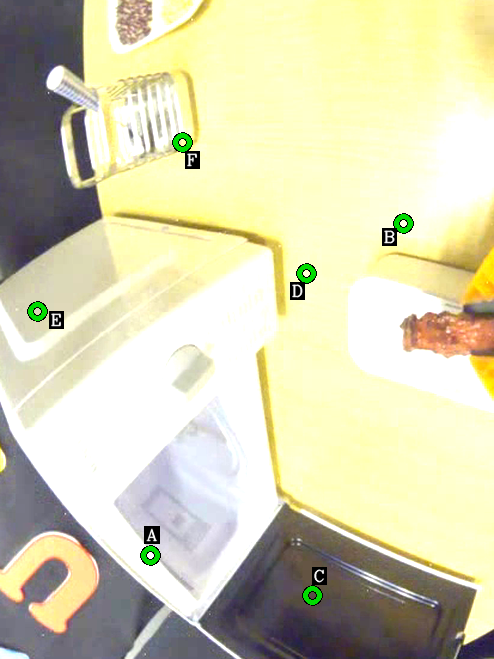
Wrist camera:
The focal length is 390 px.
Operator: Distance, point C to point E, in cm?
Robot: Roughly 47.4 cm in a straight line.
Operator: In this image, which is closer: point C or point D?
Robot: That's point D.
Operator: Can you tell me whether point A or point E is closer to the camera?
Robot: It looks like point E is nearer.
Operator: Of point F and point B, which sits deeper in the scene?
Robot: Point F.
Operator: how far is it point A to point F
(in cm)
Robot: Best guess: 36.4 cm.
